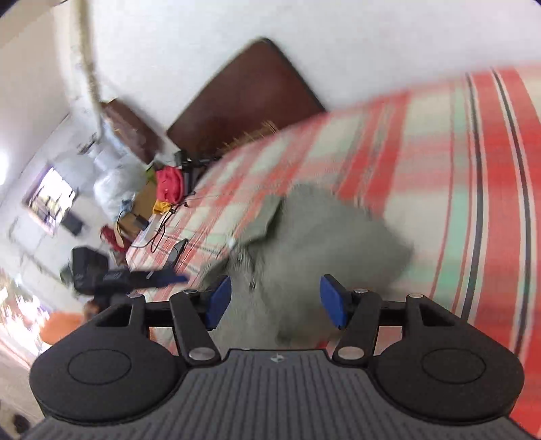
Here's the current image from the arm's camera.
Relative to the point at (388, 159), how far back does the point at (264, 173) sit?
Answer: 0.231 m
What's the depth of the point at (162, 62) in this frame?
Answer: 0.642 m
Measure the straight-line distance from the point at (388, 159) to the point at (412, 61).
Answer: 0.249 m
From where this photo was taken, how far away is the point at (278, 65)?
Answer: 0.492 m
